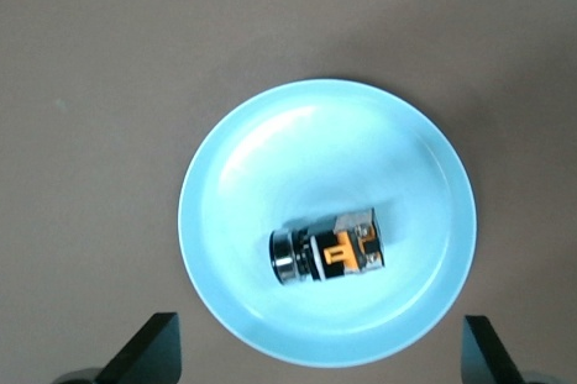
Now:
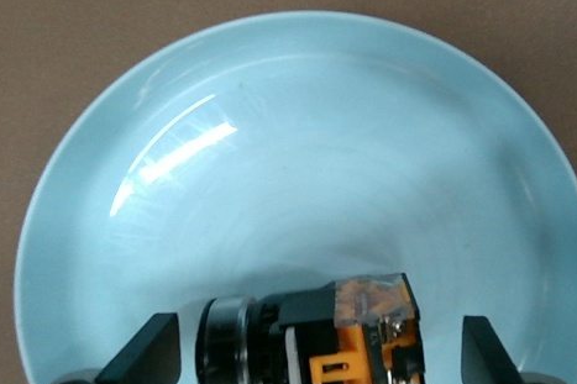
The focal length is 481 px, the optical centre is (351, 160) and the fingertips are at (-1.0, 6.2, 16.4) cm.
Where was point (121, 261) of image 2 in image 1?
[225, 217]
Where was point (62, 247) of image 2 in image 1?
[196, 213]
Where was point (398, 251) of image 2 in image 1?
[369, 196]
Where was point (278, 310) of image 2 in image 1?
[307, 230]
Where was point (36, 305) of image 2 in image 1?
[188, 242]
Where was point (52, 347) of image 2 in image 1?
[198, 263]
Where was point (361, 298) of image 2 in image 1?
[349, 221]
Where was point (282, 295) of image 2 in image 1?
[309, 225]
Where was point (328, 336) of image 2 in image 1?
[331, 238]
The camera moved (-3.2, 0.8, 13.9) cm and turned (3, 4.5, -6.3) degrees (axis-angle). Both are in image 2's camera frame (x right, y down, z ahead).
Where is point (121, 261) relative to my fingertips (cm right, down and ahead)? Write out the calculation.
In image 1: (225, 217)
Lens distortion: small
Corrected for the turn = (225, 217) rotated by (-3, -4.5, 6.3) degrees = (176, 228)
Shift in x = 176 - 121 = 55 px
Pixels from centre = 176 - 351 = -175 px
Depth = (focal length * move right - pixels from centre * move ahead) / shift = (481 * (-3.2) - (-175) * 13.9) / 55 = (-1539.2 - (-2432.5)) / 55 = 893.3 / 55 = 16.2 cm
Right of the camera = (x - centre x) * depth / focal length = (121 - 351) * 16.2 / 481 = -7.7 cm
Down from the camera = (y - centre y) * depth / focal length = (261 - 160) * 16.2 / 481 = 3.4 cm
Offset = (right, down, depth) - fingertips = (-7.7, 3.4, 16.2) - (-1.0, 6.2, 16.4) = (-6.7, -2.8, -0.2) cm
If I closed now, would that point be between the fingertips? no
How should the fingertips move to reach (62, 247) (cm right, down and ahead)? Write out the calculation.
In image 1: (196, 213)
Lens distortion: small
Corrected for the turn = (196, 213) rotated by (-3, -4.5, 6.3) degrees = (146, 220)
Shift in x = 146 - 62 = 84 px
Pixels from centre = 146 - 351 = -205 px
Depth = (focal length * move right - pixels from centre * move ahead) / shift = (481 * (-3.2) - (-205) * 13.9) / 84 = (-1539.2 - (-2849.5)) / 84 = 1310.3 / 84 = 15.6 cm
Right of the camera = (x - centre x) * depth / focal length = (62 - 351) * 15.6 / 481 = -9.4 cm
Down from the camera = (y - centre y) * depth / focal length = (247 - 160) * 15.6 / 481 = 2.8 cm
Offset = (right, down, depth) - fingertips = (-9.4, 2.8, 15.6) - (-1.0, 6.2, 16.4) = (-8.4, -3.4, -0.8) cm
If I closed now, would that point be between the fingertips? no
